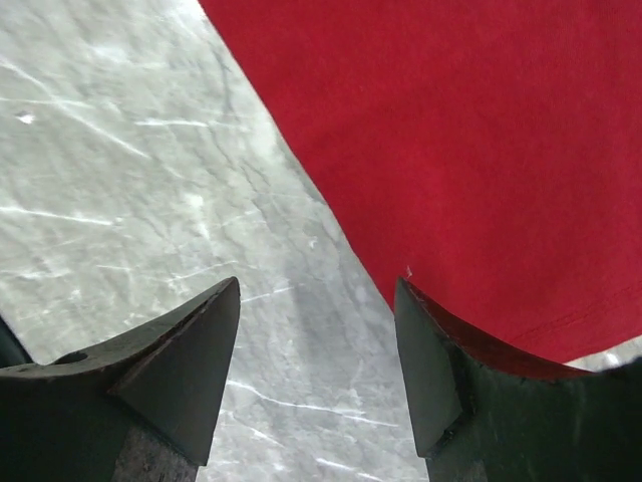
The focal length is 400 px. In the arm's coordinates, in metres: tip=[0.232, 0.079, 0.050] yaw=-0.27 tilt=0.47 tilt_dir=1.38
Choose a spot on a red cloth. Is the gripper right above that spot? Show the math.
Red cloth: pixel (464, 133)
Going straight down, the gripper lands at: (322, 244)
Offset right in the picture ≈ 0.059 m
Offset up in the picture ≈ 0.052 m
Picture right, in the arm's axes = (cos(yaw), sin(yaw)) = (cos(-0.27), sin(-0.27)) = (0.964, -0.267)
Picture up, in the arm's axes = (-sin(yaw), cos(yaw)) = (0.267, 0.964)
Move = offset right × picture right + offset up × picture up = 0.059 × (0.964, -0.267) + 0.052 × (0.267, 0.964) = (0.071, 0.034) m
New position = tip + move = (0.232, 0.079) + (0.071, 0.034) = (0.303, 0.113) m
Length of the move = √(0.071² + 0.034²) = 0.079 m
Lined up (within 0.02 m)? 0.079 ≥ 0.02, so no
